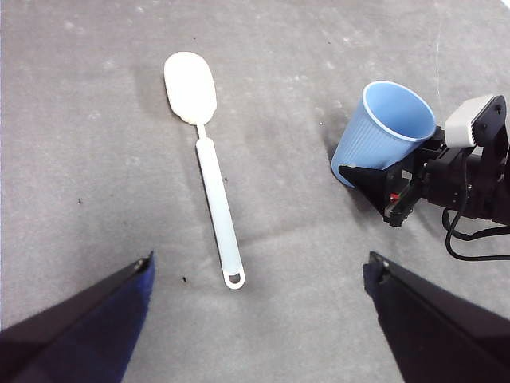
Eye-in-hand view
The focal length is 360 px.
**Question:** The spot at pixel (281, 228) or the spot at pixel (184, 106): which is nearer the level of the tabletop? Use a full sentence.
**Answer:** The one that's lower is the spot at pixel (281, 228).

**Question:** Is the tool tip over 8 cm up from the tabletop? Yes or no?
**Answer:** Yes

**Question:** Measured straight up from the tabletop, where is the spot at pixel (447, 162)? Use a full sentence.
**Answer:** Relative to the tabletop, the height of the spot at pixel (447, 162) is 11.9 cm.

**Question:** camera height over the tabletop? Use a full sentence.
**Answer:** The lens's height over the tabletop is 32.6 cm.

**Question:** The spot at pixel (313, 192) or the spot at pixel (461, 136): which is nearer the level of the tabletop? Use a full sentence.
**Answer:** The one that's lower is the spot at pixel (313, 192).

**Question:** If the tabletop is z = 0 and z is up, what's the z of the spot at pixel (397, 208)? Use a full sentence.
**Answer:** Relative to the tabletop, the height of the spot at pixel (397, 208) is 6.6 cm.

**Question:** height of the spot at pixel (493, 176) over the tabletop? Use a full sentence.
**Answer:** Measured up from the tabletop, the spot at pixel (493, 176) is at 13.4 cm.

